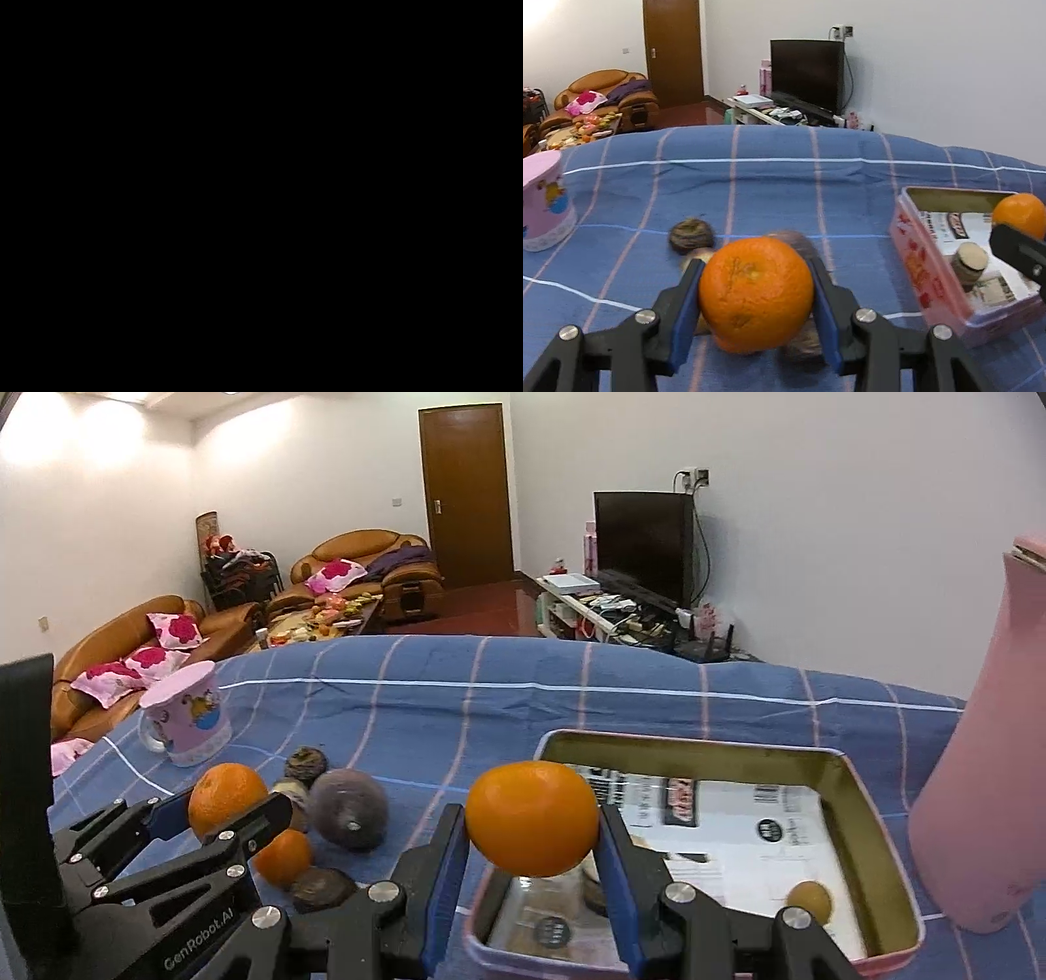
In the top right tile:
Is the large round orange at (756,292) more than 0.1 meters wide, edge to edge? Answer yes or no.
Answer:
no
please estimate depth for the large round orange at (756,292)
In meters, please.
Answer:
roughly 0.087 meters
